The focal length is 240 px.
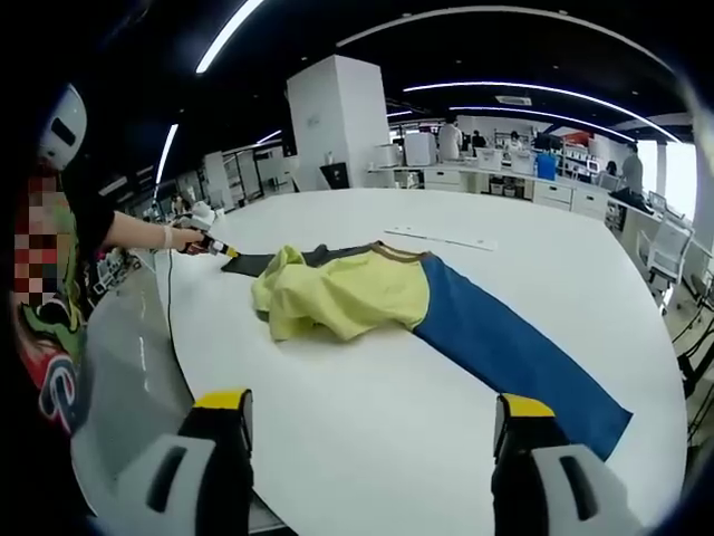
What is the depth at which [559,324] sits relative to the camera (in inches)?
10.19

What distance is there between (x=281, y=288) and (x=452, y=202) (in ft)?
2.57

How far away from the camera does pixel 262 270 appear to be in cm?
53.6

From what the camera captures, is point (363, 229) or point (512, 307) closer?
point (512, 307)

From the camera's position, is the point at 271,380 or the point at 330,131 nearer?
the point at 271,380

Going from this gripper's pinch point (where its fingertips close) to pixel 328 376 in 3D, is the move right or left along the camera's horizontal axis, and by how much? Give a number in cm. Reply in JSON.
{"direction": "left", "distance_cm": 6.0}

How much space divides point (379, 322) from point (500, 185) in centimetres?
498.6

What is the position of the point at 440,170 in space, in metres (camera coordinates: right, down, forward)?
(0.746, -1.215, 2.211)

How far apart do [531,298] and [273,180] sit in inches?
245.45

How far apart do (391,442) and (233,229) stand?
1.20m

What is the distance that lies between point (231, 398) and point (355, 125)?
3.36 m

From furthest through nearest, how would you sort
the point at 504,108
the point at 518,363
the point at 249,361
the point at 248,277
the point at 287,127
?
the point at 504,108 → the point at 287,127 → the point at 248,277 → the point at 249,361 → the point at 518,363

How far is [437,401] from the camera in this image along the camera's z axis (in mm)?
213

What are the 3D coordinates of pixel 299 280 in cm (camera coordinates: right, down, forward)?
(-9.7, -0.5, 31.6)

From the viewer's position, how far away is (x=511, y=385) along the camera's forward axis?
0.20 m

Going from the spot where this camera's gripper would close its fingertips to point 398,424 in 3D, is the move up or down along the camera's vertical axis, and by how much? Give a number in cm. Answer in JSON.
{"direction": "down", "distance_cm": 8.0}

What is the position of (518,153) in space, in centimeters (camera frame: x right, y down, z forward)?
(151.6, -134.2, 177.6)

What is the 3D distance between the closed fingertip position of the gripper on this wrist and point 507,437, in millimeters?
76

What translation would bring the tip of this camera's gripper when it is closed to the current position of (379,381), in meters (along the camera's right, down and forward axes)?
(0.000, 0.052, 0.118)

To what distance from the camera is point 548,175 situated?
167.5cm

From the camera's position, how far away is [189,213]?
1.575ft

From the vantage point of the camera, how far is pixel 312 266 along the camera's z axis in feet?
1.67

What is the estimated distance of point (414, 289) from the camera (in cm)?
37.6

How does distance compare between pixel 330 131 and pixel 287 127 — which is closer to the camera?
pixel 330 131

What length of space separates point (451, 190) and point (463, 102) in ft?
16.02

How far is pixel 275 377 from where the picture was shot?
263mm

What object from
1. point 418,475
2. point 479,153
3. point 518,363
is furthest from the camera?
point 479,153
